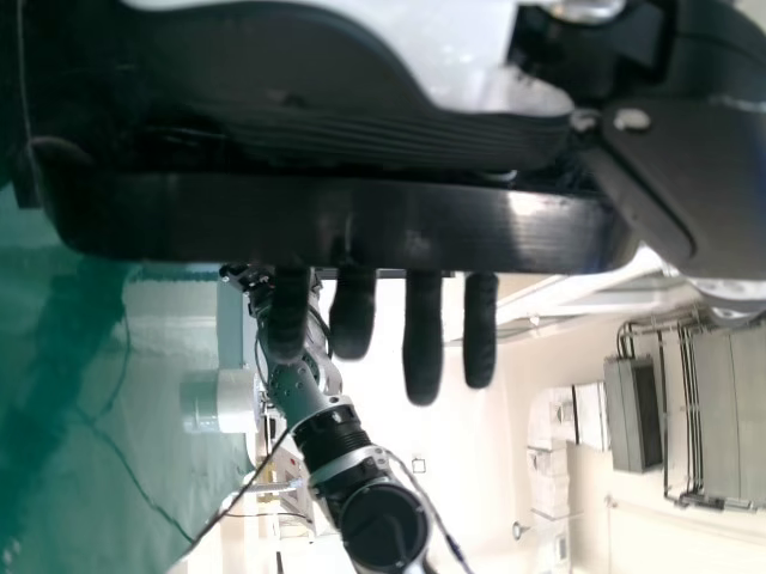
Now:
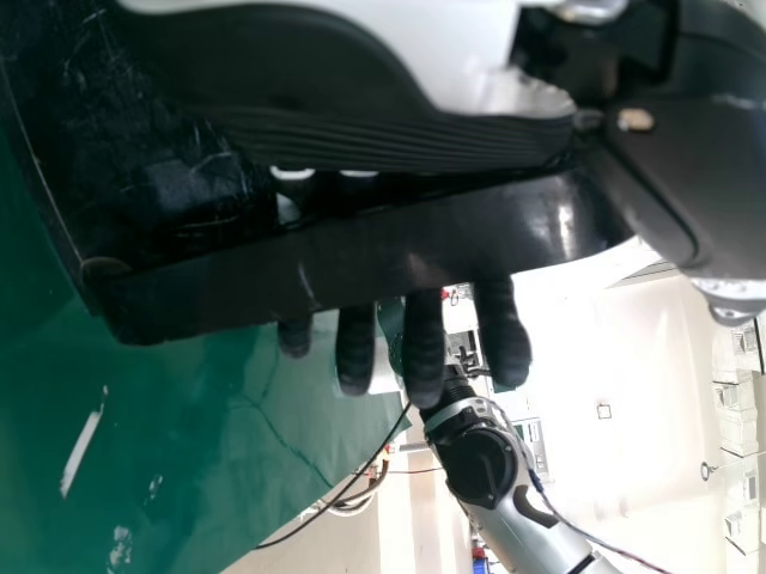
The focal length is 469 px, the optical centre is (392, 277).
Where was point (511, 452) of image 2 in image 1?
[423, 513]
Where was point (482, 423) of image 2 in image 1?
[385, 478]
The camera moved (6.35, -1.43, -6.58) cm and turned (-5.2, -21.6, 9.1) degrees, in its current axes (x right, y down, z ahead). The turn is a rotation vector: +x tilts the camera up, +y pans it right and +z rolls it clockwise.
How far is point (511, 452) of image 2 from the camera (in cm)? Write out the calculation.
Same point in image 1: (423, 513)
Lens distortion: too large to triangulate
Depth by eye ≈ 35.6 cm
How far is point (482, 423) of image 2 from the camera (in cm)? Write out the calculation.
Same point in image 1: (385, 478)
Lens distortion: too large to triangulate
Depth by eye ≈ 38.0 cm
